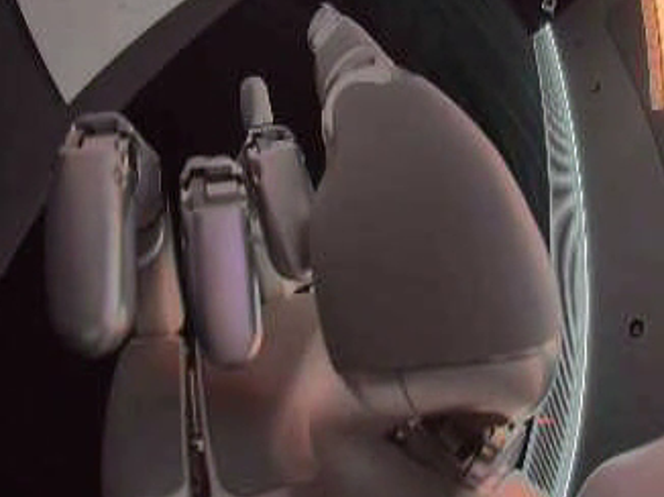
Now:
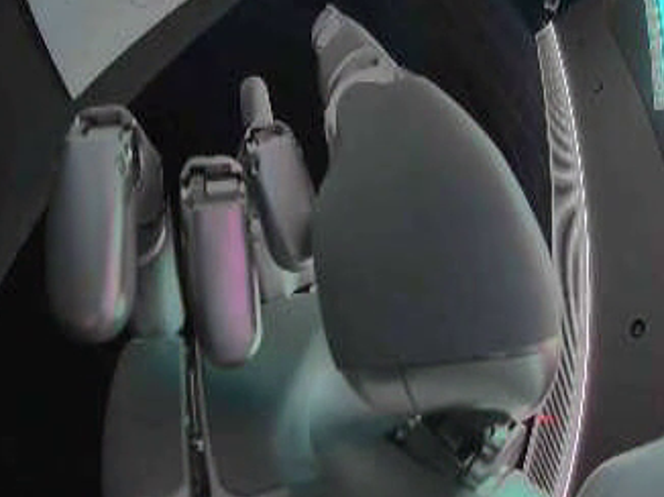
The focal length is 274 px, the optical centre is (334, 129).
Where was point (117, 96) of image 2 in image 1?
[113, 100]
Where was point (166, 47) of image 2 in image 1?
[160, 50]
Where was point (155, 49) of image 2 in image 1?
[150, 52]
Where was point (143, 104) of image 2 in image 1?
[141, 106]
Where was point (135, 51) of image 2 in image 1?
[130, 54]
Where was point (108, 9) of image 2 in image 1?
[102, 13]
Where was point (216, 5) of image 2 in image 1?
[211, 7]
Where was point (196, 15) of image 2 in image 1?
[191, 17]
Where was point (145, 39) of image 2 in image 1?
[140, 42]
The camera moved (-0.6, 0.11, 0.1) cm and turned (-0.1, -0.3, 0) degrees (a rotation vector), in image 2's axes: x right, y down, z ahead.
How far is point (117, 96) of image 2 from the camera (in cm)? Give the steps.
Match in image 1: (113, 100)
Lens distortion: too large to triangulate
Estimated depth ≈ 21.9 cm
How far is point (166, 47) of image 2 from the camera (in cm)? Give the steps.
Match in image 1: (160, 50)
Lens distortion: too large to triangulate
Estimated depth ≈ 26.5 cm
